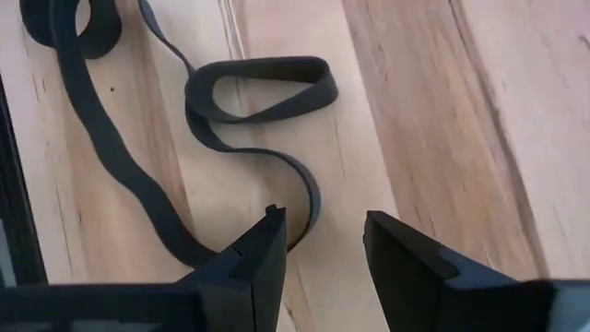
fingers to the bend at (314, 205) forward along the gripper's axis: 1 centimeter.
